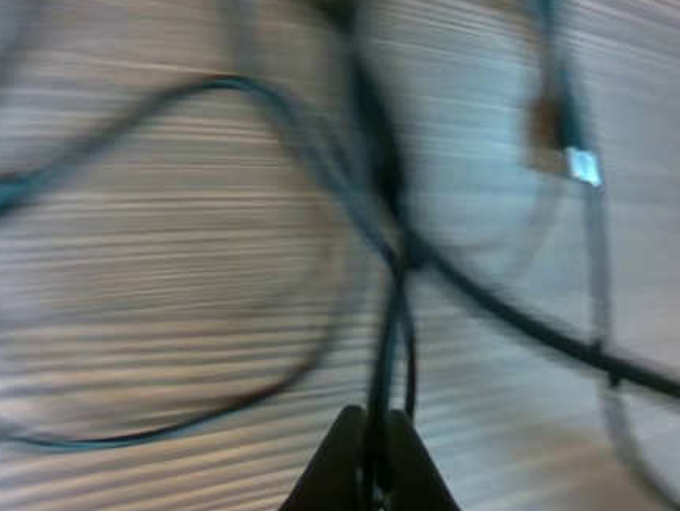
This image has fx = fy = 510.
**How far back from the lens is pixel (x=399, y=483)? Give it in centimeters. Roughly is fine.**
6 cm

**Tell me how far it is between pixel (x=134, y=74) and pixel (x=308, y=115). Give it in centimeters. Roughly is fine.**
5 cm

**Need depth of pixel (x=308, y=115) from the camera. Give it in centimeters. Roughly is fine.**
16 cm

**Does pixel (x=330, y=98) appear deeper in the image than pixel (x=134, y=74)? Return a boolean.**
true

